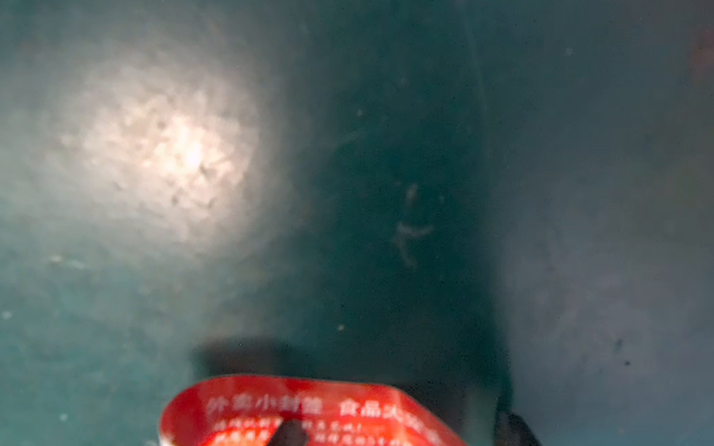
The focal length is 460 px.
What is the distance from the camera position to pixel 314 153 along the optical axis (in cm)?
7.0

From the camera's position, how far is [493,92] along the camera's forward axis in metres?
0.064

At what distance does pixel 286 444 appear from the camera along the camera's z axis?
8.8 cm

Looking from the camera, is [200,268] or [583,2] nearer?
[583,2]

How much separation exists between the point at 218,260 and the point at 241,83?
2.9 centimetres

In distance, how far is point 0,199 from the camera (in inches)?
2.95

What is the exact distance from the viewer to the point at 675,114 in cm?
6.5

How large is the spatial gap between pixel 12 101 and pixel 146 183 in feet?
0.065

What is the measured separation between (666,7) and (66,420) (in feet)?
0.411

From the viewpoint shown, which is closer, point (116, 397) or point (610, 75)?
point (610, 75)

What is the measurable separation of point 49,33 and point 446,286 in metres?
0.068

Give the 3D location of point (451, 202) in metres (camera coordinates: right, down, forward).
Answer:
(0.016, -0.003, 0.073)

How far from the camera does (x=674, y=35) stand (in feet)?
0.197

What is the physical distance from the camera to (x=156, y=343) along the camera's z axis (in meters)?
0.089

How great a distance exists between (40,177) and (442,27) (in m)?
0.063

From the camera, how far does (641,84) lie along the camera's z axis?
0.207 feet

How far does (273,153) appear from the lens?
0.070 meters

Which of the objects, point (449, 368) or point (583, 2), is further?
point (449, 368)

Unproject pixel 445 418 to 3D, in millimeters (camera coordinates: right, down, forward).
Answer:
(19, 37, 97)

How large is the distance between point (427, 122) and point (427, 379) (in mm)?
49

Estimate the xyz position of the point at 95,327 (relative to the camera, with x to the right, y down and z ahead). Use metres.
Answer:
(-0.046, 0.017, 0.087)
